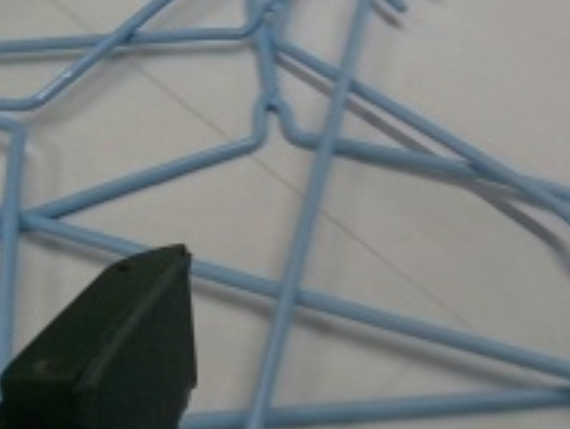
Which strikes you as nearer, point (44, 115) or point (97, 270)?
point (97, 270)

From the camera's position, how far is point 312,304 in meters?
0.188

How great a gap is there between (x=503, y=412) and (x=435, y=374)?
0.020 meters

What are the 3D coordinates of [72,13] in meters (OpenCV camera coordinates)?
(-0.082, -0.078, 0.278)

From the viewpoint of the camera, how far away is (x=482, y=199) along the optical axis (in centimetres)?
20.7

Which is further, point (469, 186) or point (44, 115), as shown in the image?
point (44, 115)

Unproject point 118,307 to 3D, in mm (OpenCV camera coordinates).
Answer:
(-20, 11, 82)

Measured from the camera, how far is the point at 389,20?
0.871 feet

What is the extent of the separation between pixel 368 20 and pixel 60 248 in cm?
14.4

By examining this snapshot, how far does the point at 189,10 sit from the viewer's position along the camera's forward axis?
10.83 inches

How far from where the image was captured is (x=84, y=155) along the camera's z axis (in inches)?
9.07

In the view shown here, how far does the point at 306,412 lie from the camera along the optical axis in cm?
16.8

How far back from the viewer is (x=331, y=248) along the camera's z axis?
0.656 feet

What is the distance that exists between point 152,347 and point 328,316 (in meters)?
0.107

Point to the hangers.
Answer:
(328, 149)

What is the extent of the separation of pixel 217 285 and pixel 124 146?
6.5 cm

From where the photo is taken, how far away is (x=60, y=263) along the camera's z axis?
0.204 meters
